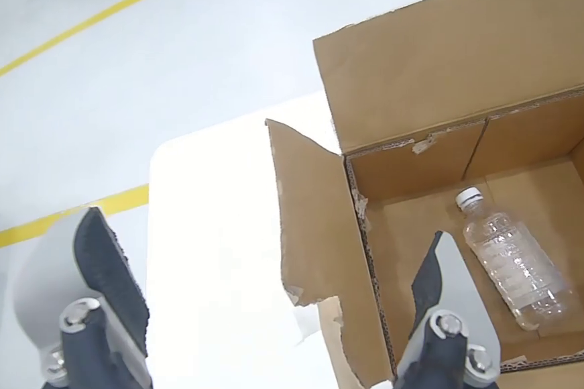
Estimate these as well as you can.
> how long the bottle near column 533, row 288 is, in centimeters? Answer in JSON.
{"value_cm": 19}
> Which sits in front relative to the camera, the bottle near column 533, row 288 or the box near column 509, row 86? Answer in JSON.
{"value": "box"}
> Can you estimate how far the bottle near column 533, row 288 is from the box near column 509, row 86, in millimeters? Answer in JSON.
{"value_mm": 233}
